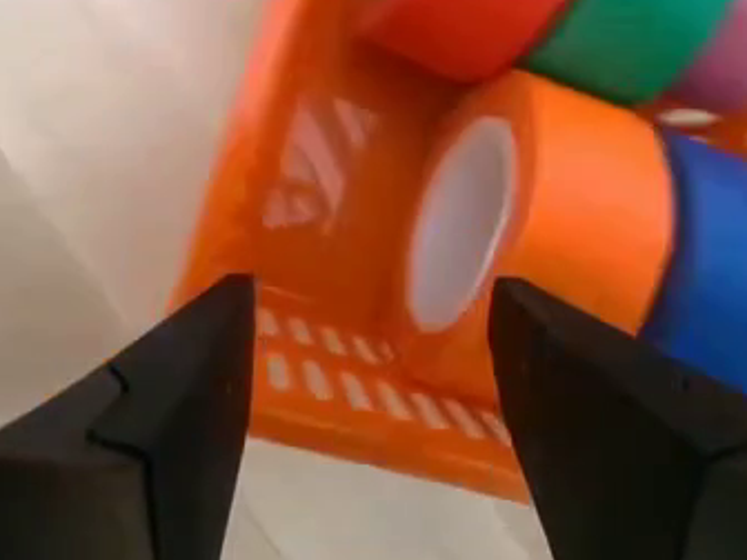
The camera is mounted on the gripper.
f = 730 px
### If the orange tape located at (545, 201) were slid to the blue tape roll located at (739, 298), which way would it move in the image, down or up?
down

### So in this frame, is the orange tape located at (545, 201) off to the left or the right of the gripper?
right

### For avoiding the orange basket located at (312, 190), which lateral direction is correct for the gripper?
right

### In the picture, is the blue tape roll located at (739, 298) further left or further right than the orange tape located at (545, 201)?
right

